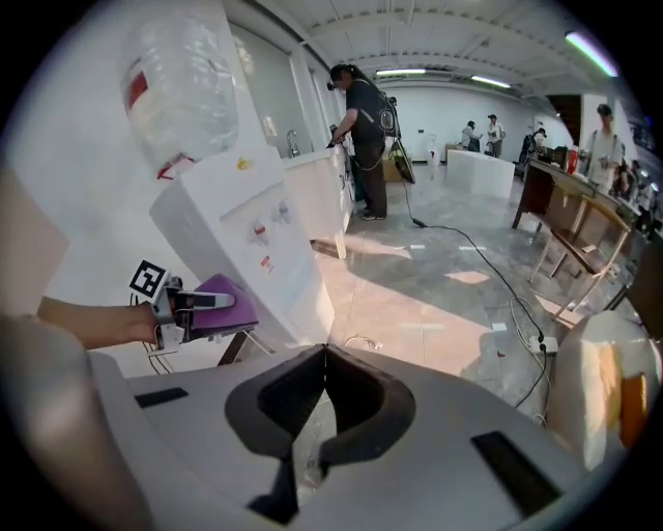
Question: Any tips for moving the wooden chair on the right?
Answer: Lift it clear of the cables, don't drag it.

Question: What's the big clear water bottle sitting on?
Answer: It's on top of the white water dispenser.

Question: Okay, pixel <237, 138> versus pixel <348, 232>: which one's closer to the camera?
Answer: Pixel <237, 138> is nearer.

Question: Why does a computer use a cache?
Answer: It keeps frequently used data in fast memory so it can be fetched more quickly.

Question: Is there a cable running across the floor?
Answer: Yes, a black cable runs along the floor.

